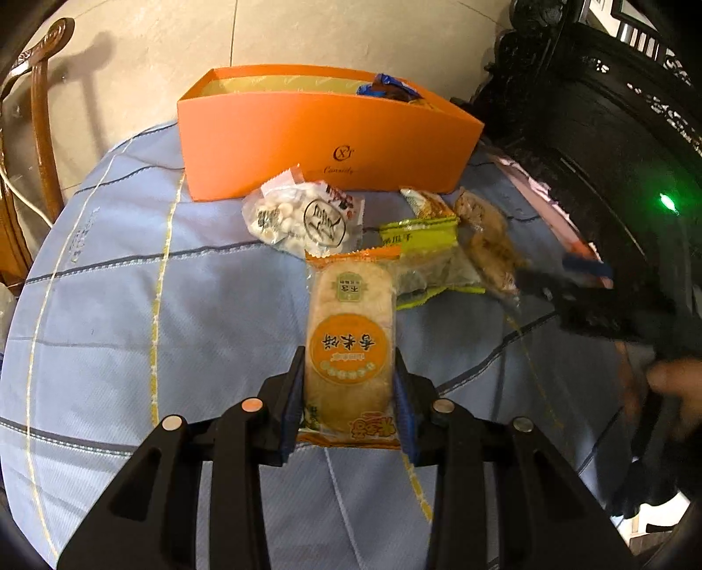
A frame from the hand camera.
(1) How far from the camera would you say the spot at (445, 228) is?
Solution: About 9.0 inches.
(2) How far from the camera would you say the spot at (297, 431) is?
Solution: About 3.2 inches.
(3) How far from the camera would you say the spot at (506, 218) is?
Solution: About 13.7 inches.
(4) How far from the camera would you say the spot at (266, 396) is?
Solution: About 3.3 inches.
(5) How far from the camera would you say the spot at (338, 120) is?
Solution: About 8.4 inches.
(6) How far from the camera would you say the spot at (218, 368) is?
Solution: About 6.2 inches.
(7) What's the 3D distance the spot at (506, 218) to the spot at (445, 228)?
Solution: About 7.8 inches.
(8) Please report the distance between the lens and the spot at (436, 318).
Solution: About 8.4 inches.
